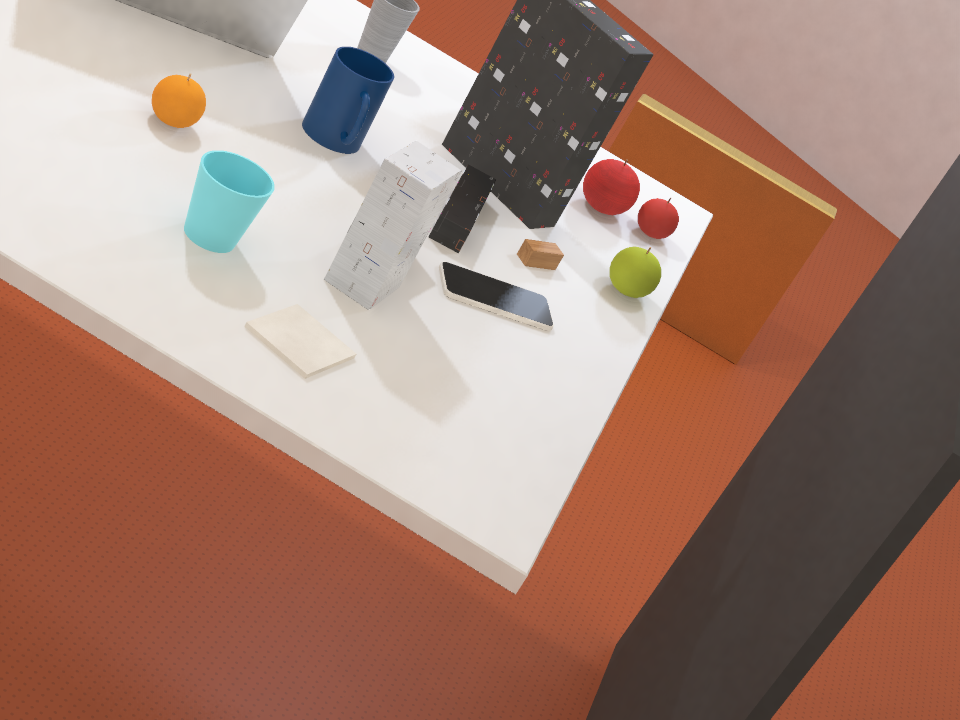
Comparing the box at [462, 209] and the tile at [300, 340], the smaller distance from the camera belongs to the tile.
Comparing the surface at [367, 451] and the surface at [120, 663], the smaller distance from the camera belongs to the surface at [367, 451].
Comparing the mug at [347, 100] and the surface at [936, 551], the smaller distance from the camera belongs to the mug at [347, 100].
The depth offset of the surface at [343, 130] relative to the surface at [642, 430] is -1.48 metres.
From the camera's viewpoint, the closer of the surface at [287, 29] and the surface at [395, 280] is the surface at [395, 280].
